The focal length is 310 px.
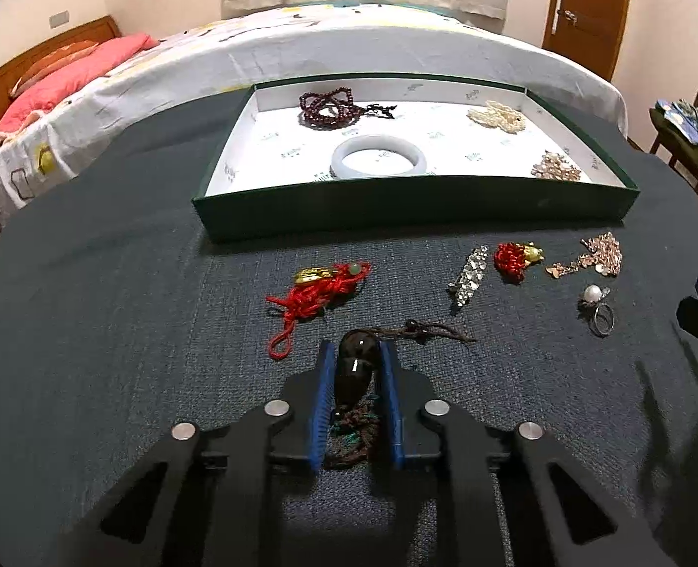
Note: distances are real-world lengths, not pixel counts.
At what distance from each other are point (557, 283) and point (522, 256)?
3.0 cm

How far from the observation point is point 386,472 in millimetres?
100

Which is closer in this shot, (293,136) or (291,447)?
(291,447)

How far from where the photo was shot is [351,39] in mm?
373

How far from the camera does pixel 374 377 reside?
0.405 ft

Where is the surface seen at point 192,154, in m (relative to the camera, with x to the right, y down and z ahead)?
(-0.150, -0.121, 0.244)

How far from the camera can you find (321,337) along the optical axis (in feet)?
0.445

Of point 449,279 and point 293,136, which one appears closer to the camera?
point 449,279

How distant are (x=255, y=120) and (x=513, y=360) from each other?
30.5 cm

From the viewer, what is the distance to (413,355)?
0.129 metres

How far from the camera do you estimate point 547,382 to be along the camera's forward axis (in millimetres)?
116

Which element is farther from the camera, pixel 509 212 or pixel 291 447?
pixel 509 212

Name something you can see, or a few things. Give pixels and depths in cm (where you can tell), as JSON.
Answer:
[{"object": "rose-gold chain", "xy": [601, 255]}, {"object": "dark pendant", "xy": [354, 369], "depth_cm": 11.5}, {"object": "white bangle", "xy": [379, 159]}, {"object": "red cord charm", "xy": [319, 290]}, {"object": "pearl ring", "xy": [596, 305]}, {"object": "red knot charm", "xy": [514, 259], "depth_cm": 14.6}]

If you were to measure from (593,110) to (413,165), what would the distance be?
58.6cm

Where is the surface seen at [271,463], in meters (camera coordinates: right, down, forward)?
(-0.019, 0.043, 0.063)

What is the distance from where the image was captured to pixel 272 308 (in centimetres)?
14.5

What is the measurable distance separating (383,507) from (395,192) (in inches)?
5.73

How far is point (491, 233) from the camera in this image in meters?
0.171
